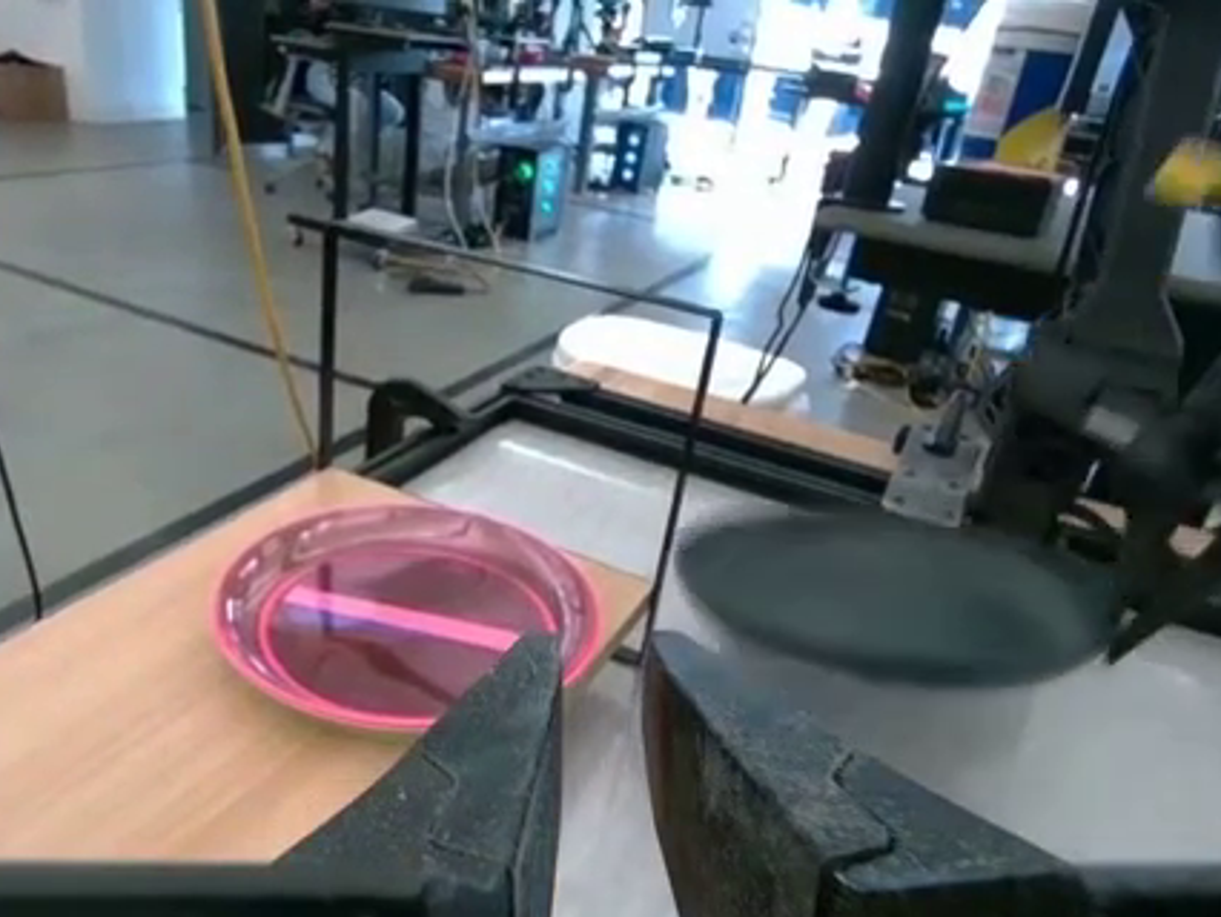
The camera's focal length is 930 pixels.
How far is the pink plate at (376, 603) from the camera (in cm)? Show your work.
Real size ≈ 15.4 cm
Edges: (216, 617), (597, 617)
Size in pixels = 597 − 216 = 381 px
Distance = focal length × real size / size in pixels = 930 × 15.4 / 381 = 37.6 cm
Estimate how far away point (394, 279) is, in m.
3.882
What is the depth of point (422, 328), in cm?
344.2
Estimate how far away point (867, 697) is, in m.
0.468
